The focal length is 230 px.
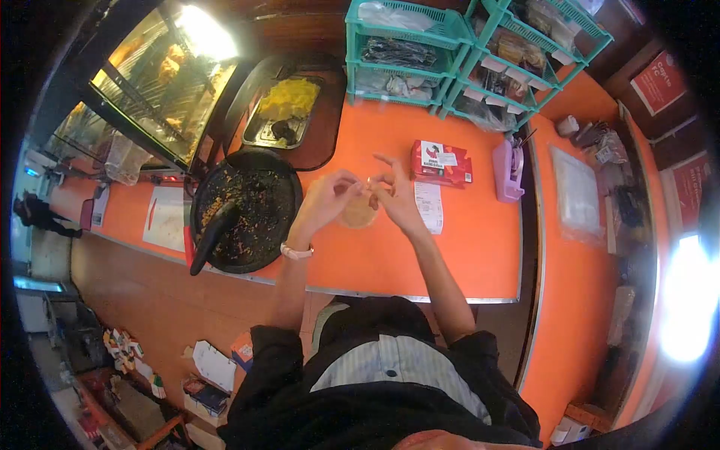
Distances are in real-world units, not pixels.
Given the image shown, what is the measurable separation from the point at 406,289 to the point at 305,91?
28.41 inches

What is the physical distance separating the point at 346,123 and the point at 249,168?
1.035 ft

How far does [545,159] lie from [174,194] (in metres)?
1.273

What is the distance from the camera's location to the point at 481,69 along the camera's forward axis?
0.522 metres

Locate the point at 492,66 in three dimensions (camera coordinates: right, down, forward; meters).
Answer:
(0.340, -0.441, 0.422)

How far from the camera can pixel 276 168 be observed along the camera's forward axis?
596 millimetres

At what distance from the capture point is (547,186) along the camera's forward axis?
573 mm

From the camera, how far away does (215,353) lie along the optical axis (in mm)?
1218

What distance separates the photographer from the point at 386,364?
9.85 inches

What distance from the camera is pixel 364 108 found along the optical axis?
64.7 cm

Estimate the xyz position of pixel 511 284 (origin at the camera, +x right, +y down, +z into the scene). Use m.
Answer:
(0.499, 0.175, 0.653)

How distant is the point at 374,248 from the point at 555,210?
23.99 inches

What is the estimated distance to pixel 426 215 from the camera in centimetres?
61.3

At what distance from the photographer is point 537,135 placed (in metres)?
0.610

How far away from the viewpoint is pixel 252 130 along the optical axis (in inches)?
24.65

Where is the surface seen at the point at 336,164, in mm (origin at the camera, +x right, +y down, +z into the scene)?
(-76, -192, 621)

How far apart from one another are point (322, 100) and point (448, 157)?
0.426m
